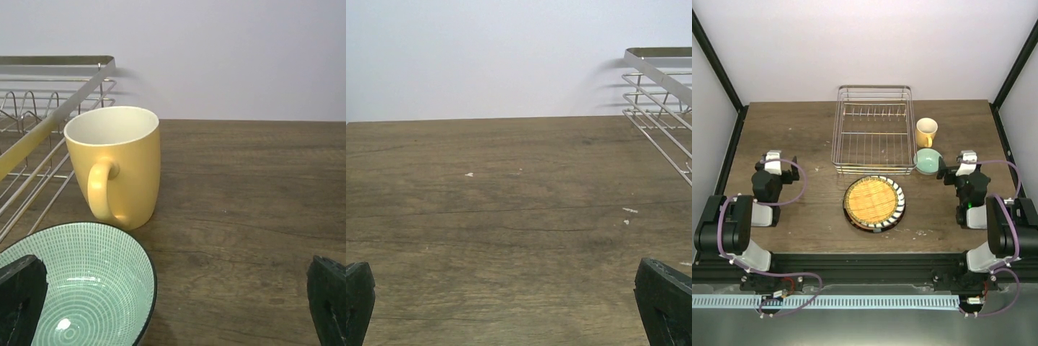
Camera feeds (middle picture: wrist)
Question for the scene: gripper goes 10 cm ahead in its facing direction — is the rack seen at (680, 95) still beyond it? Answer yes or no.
Yes.
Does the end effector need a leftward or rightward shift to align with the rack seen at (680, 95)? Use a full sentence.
To line up with the rack seen at (680, 95), the gripper must shift right.
